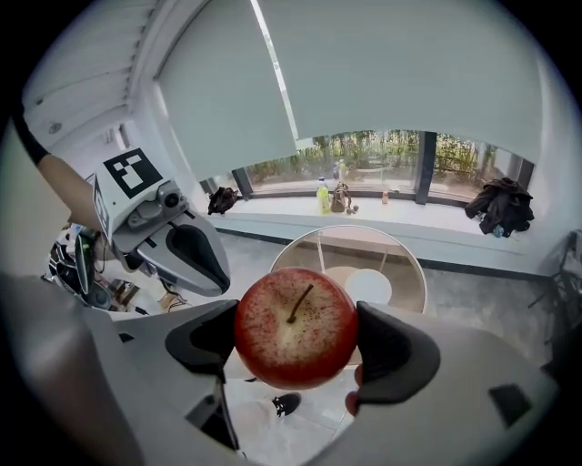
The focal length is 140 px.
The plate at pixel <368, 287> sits 426 millimetres from the camera.
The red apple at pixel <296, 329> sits 59 millimetres from the camera.
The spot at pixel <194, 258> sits 154 millimetres from the camera.
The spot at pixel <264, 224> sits 1375 millimetres from the camera.
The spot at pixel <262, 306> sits 68 millimetres from the camera.
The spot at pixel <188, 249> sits 154 millimetres from the camera.
